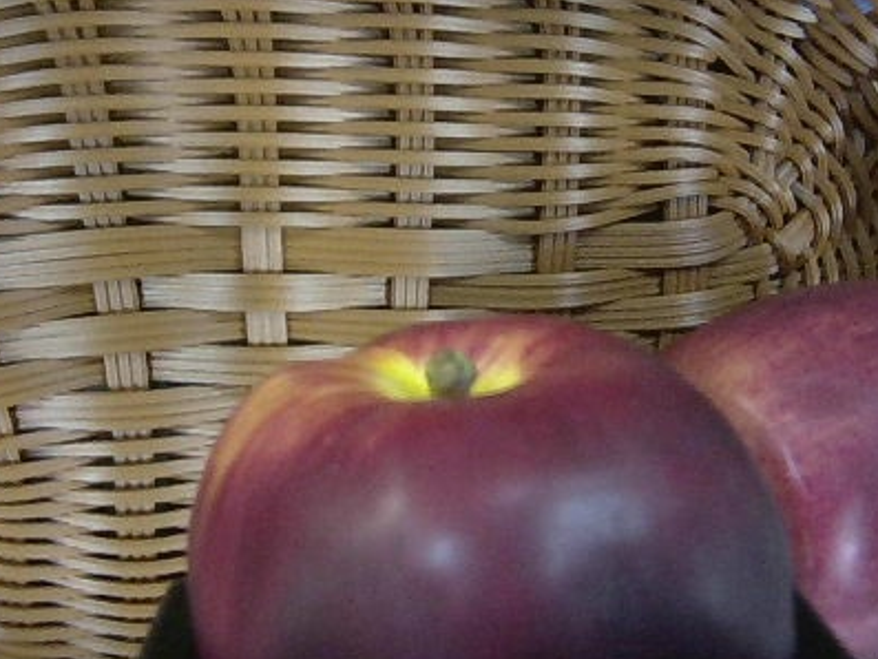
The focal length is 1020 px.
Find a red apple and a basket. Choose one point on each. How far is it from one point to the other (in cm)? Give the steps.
Red apple: at (489, 549), depth: about 11.4 cm
Basket: at (144, 63), depth: about 21.2 cm
Offset across the image: about 9.5 cm
Depth offset = 21.2 - 11.4 = 9.8 cm
Straight-line distance = sqrt(offset across the image^2 + depth offset^2) = sqrt(9.5^2 + 9.8^2) = 13.6 cm
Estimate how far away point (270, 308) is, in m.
0.224
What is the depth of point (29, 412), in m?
0.220
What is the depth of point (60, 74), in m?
0.207
